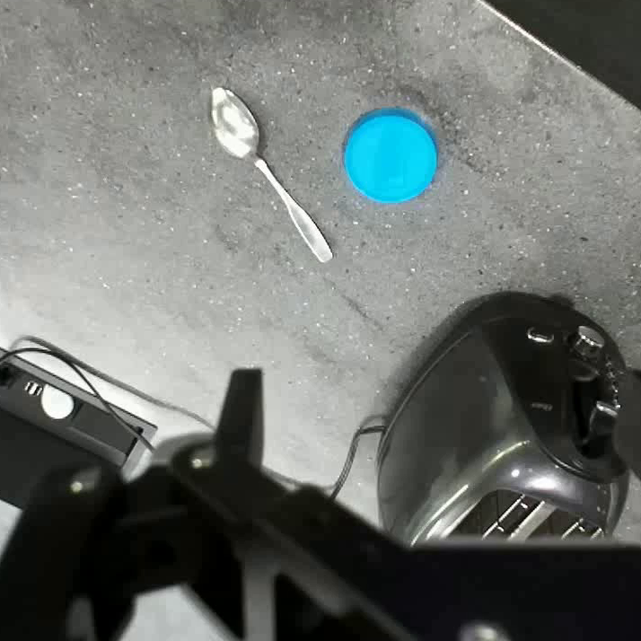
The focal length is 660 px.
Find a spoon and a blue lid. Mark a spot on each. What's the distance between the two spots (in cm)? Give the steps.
Spoon: pixel (235, 126), depth ≈ 53.1 cm
Blue lid: pixel (391, 148), depth ≈ 50.9 cm
Offset in the image plane ≈ 12.6 cm
Depth offset = 53.1 − 50.9 = 2.2 cm
Straight-line distance = √(offset in the image plane² + depth offset²) = √(12.6² + 2.2²) = 12.8 cm
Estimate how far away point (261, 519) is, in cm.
9.1
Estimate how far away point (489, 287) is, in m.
0.587
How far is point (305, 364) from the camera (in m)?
0.672
